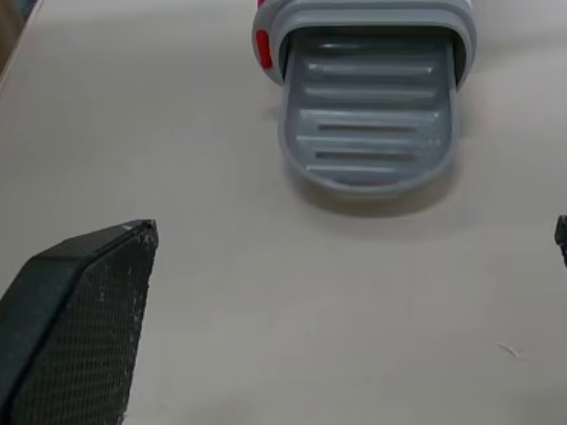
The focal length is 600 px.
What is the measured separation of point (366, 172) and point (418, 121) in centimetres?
2.3

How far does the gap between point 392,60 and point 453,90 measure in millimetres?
21

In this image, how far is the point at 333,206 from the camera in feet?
0.592

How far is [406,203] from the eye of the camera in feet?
0.586

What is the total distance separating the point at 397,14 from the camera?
0.176 meters

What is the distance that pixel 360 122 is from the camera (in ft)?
0.590

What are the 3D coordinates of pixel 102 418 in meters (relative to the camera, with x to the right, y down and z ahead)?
(-0.023, 0.027, 0.078)

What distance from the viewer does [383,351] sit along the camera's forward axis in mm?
137

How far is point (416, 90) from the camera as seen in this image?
0.182 meters

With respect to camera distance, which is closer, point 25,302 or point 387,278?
point 25,302

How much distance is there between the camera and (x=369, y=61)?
18.6 centimetres

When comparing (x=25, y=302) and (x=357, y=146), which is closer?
(x=25, y=302)

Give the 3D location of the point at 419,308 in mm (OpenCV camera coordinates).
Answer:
(34, 23, 146)

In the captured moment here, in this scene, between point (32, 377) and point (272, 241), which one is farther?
point (272, 241)

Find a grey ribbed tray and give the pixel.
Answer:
(371, 118)

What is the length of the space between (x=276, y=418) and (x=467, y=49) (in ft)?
0.410

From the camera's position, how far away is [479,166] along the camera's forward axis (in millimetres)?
190

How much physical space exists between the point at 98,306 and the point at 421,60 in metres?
0.141
